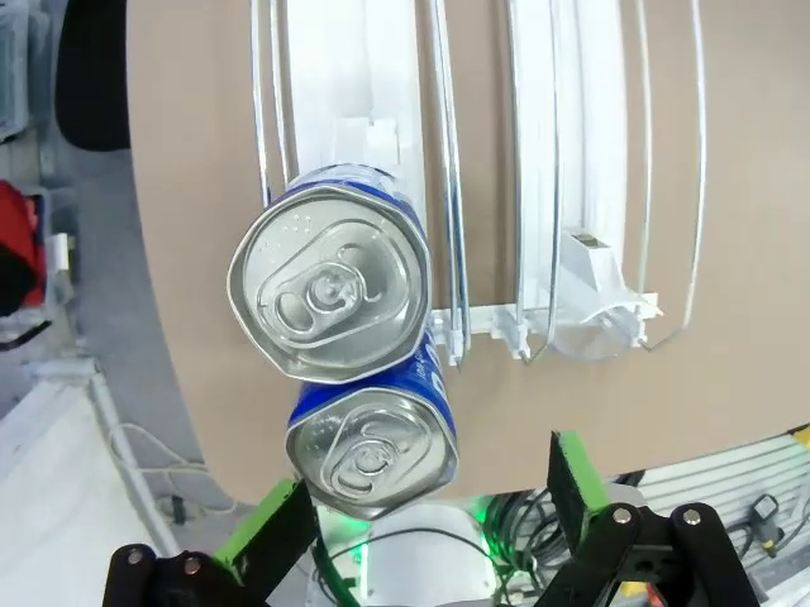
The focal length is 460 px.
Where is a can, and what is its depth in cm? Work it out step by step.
Location: (330, 271)
Edge pixels: (241, 323), (423, 232)
Span in the image = √((423 − 241)² + (323 − 232)²) = 203 px
True span ≈ 5.1 cm
Depth = focal length × true span / span in the image = 460 × 5.1 / 203 = 11.6 cm
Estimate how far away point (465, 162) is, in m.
0.232
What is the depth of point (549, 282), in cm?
25.5
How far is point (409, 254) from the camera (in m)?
0.110
